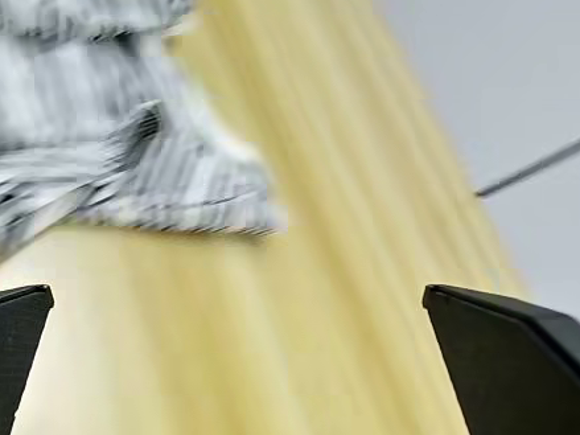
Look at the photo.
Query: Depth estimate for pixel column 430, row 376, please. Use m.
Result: 0.382 m
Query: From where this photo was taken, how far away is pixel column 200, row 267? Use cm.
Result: 23.6 cm
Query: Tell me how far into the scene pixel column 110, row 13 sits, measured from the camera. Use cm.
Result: 27.9 cm
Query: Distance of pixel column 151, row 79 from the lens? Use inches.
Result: 11.3 in
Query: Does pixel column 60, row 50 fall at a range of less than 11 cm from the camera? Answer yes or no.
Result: No
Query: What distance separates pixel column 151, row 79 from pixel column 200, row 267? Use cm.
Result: 14.3 cm
